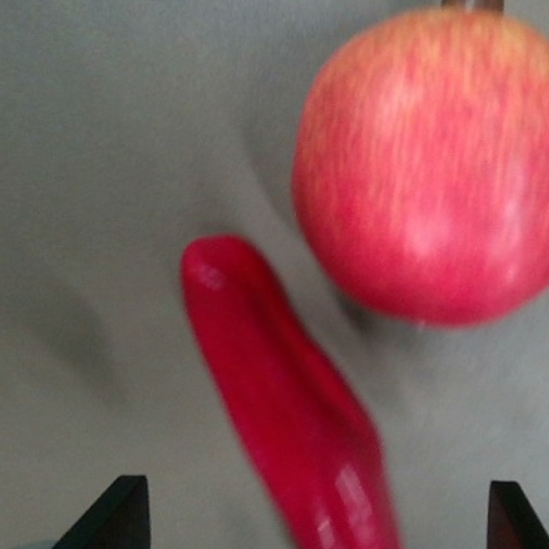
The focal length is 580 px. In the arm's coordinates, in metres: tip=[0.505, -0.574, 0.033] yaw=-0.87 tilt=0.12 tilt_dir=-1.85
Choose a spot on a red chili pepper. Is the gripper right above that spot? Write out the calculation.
Red chili pepper: at (310, 438)
Spot straight below the gripper: (319, 511)
Gap right in the picture ~ -0.002 m
Gap up in the picture ~ 0.021 m
Picture right, in the arm's axes = (cos(yaw), sin(yaw)) = (cos(-0.87), sin(-0.87)) = (0.645, -0.764)
Picture up, in the arm's axes = (-sin(yaw), cos(yaw)) = (0.764, 0.645)
Move = gap right * picture right + gap up * picture up = -0.002 * (0.645, -0.764) + 0.021 * (0.764, 0.645) = (0.015, 0.015) m
Goal = tip + move = (0.505, -0.574) + (0.015, 0.015) = (0.520, -0.559) m
Distance to move = sqrt(0.015**2 + 0.015**2) = 0.021 m
Lined up (within 0.02 m)? 0.021 >= 0.02, so no
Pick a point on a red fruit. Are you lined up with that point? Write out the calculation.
Red fruit: at (445, 174)
Spot straight below the gripper: (319, 511)
Gap right in the picture ~ 0.028 m
Gap up in the picture ~ 0.094 m
Picture right, in the arm's axes = (cos(yaw), sin(yaw)) = (cos(-0.87), sin(-0.87)) = (0.645, -0.764)
Picture up, in the arm's axes = (-sin(yaw), cos(yaw)) = (0.764, 0.645)
Move = gap right * picture right + gap up * picture up = 0.028 * (0.645, -0.764) + 0.094 * (0.764, 0.645) = (0.090, 0.039) m
Goal = tip + move = (0.505, -0.574) + (0.090, 0.039) = (0.595, -0.535) m
Distance to move = sqrt(0.090**2 + 0.039**2) = 0.098 m
Lined up (within 0.02 m)? 0.098 >= 0.02, so no
